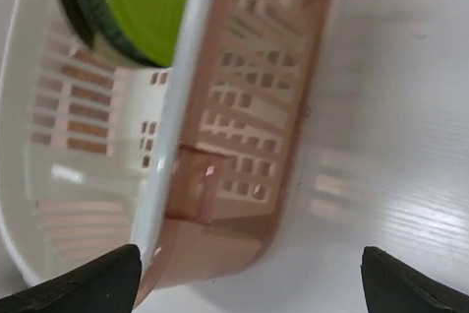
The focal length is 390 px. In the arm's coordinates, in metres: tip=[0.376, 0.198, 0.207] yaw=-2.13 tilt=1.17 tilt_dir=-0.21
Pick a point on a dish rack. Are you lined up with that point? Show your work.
Dish rack: at (169, 160)
Where the gripper would land if it went straight down: (413, 264)
Error right in the picture ≈ -0.082 m
Error up in the picture ≈ 0.058 m
Picture right, in the arm's axes = (cos(yaw), sin(yaw)) = (cos(-2.13), sin(-2.13)) = (-0.531, -0.848)
Picture up, in the arm's axes = (-sin(yaw), cos(yaw)) = (0.848, -0.531)
Move = error right × picture right + error up × picture up = -0.082 × (-0.531, -0.848) + 0.058 × (0.848, -0.531) = (0.093, 0.039) m
Target = tip + move = (0.376, 0.198) + (0.093, 0.039) = (0.469, 0.237) m
Distance to move = √(0.093² + 0.039²) = 0.101 m
Lined up (within 0.02 m)? 0.101 ≥ 0.02, so no
